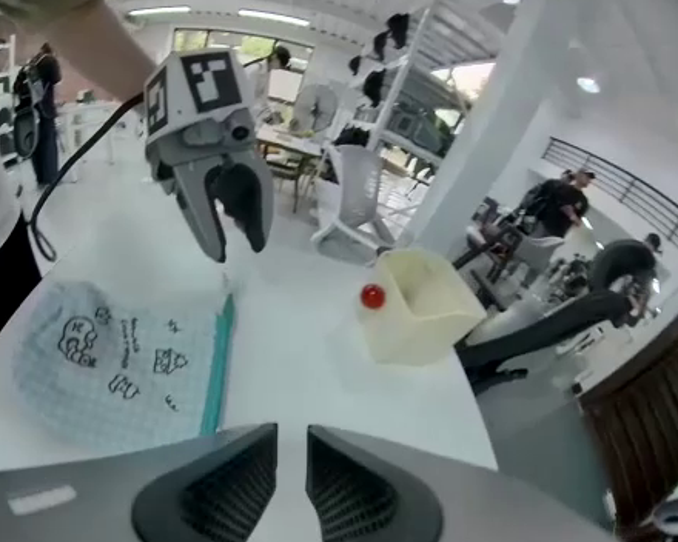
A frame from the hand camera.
<question>between the point at column 275, row 97 and the point at column 489, row 182 which is further from camera
Answer in a sentence.</question>
<answer>Comparing the point at column 275, row 97 with the point at column 489, row 182, the object at greater depth is the point at column 275, row 97.</answer>
<question>For the point at column 299, row 103 and the pouch at column 100, row 364, which is farther from the camera? Answer in a sentence.</question>
<answer>Depth comparison of the point at column 299, row 103 and the pouch at column 100, row 364: the farther is the point at column 299, row 103.</answer>
<question>Is the camera more than 60 cm away from the point at column 373, row 305?</question>
<answer>Nope.</answer>
